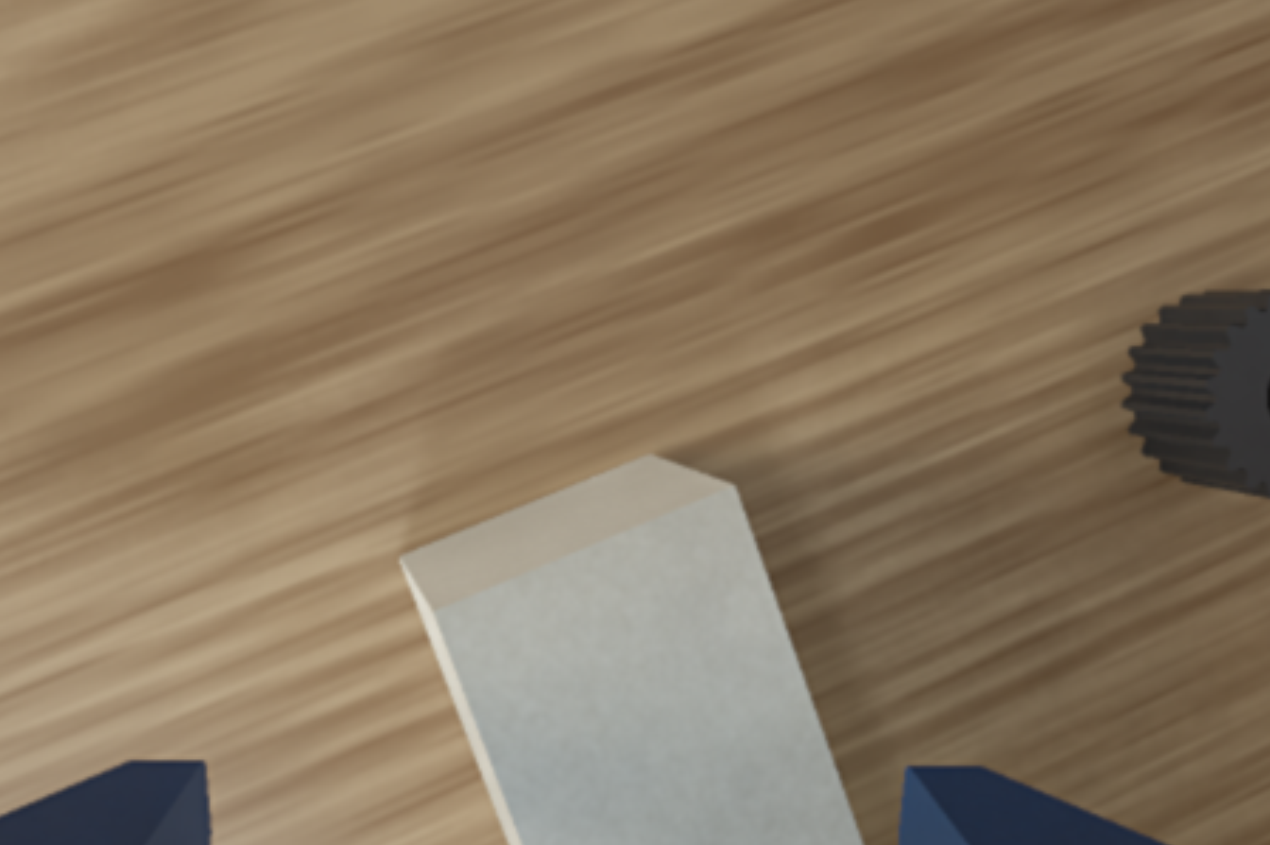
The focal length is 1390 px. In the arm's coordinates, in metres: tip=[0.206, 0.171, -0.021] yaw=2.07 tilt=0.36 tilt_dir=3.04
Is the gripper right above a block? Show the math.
Block: pixel (659, 758)
Where the gripper would land: (528, 758)
Error right in the image ≈ 0.012 m
Error up in the image ≈ -0.001 m
Image right, in the arm's axes = (cos(yaw), sin(yaw)) = (cos(2.07), sin(2.07)) = (-0.479, 0.878)
Image up, in the arm's axes = (-sin(yaw), cos(yaw)) = (-0.878, -0.479)
Move = error right × image right + error up × image up = 0.012 × (-0.479, 0.878) + (-0.001) × (-0.878, -0.479) = (-0.005, 0.011) m
Target = tip + move = (0.206, 0.171) + (-0.005, 0.011) = (0.201, 0.182) m
Length of the move = √((-0.005)² + 0.011²) = 0.012 m
Lined up (within 0.02 m)? 0.012 < 0.02, so yes
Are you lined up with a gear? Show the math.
Gear: pixel (1223, 392)
Where the gripper would land: (528, 758)
Error right in the image ≈ 0.080 m
Error up in the image ≈ 0.032 m
Image right, in the arm's axes = (cos(yaw), sin(yaw)) = (cos(2.07), sin(2.07)) = (-0.479, 0.878)
Image up, in the arm's axes = (-sin(yaw), cos(yaw)) = (-0.878, -0.479)
Move = error right × image right + error up × image up = 0.080 × (-0.479, 0.878) + 0.032 × (-0.878, -0.479) = (-0.066, 0.055) m
Target = tip + move = (0.206, 0.171) + (-0.066, 0.055) = (0.140, 0.226) m
Length of the move = √((-0.066)² + 0.055²) = 0.086 m
Lined up (within 0.02 m)? 0.086 ≥ 0.02, so no
